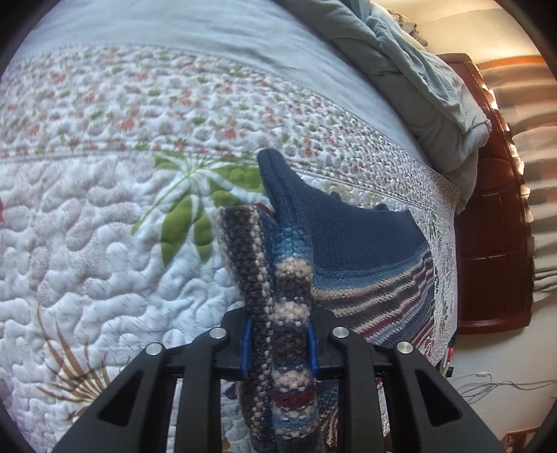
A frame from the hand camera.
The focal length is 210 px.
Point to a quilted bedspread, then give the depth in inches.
x=104, y=223, 4.4in

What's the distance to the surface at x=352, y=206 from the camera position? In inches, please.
I'd say 10.2in.

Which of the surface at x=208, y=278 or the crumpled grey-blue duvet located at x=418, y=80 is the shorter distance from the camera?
I'd say the surface at x=208, y=278.

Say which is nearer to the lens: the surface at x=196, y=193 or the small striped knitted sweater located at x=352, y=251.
Going with the surface at x=196, y=193.

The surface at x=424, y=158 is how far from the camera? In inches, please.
22.5in or so.

